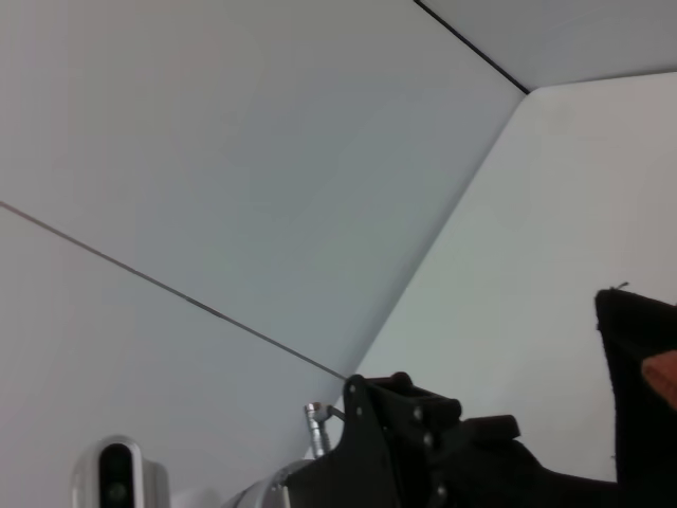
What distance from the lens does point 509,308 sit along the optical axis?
1.965ft

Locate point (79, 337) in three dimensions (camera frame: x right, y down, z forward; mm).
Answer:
(-257, 79, 625)

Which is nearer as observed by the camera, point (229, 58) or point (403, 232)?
point (229, 58)

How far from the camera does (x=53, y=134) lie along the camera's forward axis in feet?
1.905

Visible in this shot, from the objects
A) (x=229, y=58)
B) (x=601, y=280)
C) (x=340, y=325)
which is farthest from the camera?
(x=340, y=325)

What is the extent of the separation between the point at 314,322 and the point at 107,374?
22.1 cm

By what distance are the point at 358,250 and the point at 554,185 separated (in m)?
0.221

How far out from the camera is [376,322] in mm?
754

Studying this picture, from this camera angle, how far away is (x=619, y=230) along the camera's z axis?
533 millimetres

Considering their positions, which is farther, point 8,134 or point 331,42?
point 331,42

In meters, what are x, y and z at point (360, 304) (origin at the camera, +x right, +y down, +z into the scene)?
(0.017, 0.056, 0.740)

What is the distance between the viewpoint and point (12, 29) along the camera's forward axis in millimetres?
553

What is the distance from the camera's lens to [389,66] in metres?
0.691

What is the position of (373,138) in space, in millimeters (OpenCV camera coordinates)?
(31, -129, 702)

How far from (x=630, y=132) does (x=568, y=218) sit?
0.093m

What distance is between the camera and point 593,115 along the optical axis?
2.119 ft

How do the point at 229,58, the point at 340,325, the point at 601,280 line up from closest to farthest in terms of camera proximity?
1. the point at 601,280
2. the point at 229,58
3. the point at 340,325

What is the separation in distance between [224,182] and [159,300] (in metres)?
0.135

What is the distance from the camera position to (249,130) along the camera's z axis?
647mm

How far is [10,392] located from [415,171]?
0.472m

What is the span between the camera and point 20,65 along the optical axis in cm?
56.1

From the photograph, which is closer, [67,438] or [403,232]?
[67,438]

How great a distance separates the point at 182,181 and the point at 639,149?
422mm
